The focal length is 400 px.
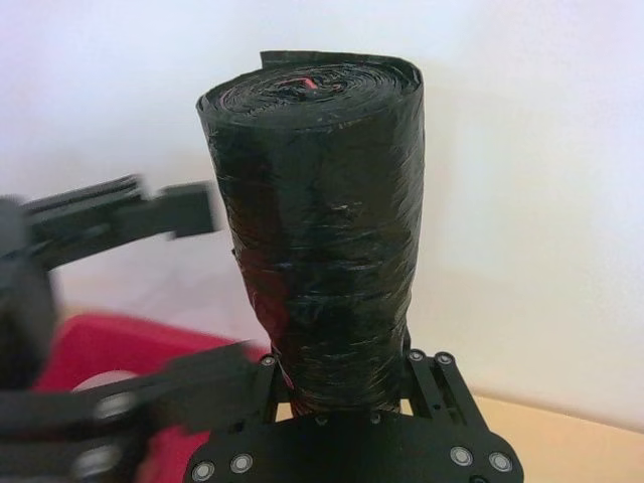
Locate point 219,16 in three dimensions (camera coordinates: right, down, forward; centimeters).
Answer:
(-5.3, -11.4, 19.9)

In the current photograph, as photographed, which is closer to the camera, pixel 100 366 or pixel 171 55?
pixel 171 55

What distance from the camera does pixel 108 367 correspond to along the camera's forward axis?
13.43 inches

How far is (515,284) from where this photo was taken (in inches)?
9.60

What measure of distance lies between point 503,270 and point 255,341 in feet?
0.638

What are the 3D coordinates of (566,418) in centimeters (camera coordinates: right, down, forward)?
(17.0, 12.4, 27.5)

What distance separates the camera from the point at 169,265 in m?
0.298

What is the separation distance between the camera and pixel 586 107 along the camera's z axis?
18.6cm

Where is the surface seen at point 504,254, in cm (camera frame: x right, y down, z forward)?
(10.8, 0.7, 23.5)

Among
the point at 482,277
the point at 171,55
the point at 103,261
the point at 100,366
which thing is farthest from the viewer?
the point at 100,366

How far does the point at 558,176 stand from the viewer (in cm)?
20.5

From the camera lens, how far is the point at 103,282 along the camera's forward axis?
1.061 ft

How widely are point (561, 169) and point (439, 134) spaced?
0.066 metres

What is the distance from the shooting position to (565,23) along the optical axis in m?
0.169

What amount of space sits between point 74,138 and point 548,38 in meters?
0.276

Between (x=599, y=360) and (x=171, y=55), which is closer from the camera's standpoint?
(x=171, y=55)

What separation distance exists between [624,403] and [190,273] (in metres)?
0.324

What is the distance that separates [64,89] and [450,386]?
0.268m

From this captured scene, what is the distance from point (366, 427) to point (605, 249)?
191mm

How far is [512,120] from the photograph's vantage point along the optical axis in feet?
0.641

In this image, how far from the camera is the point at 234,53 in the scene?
20.7 cm

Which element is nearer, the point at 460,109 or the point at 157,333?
the point at 460,109

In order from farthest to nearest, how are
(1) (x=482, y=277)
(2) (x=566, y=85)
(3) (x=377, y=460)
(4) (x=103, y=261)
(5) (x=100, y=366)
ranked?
(5) (x=100, y=366), (4) (x=103, y=261), (1) (x=482, y=277), (2) (x=566, y=85), (3) (x=377, y=460)
